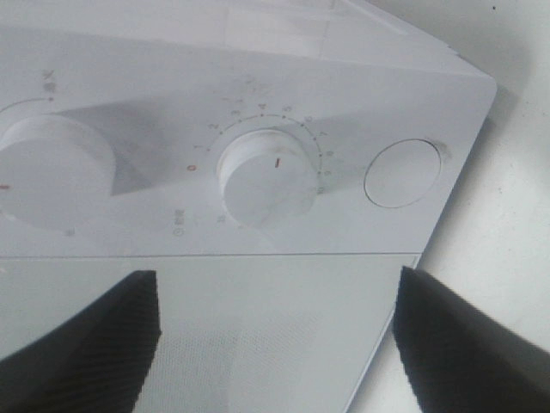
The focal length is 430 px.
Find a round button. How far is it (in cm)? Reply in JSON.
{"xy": [266, 172], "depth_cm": 15.7}
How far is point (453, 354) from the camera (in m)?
0.088
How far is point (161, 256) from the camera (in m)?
0.191
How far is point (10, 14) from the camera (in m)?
0.137
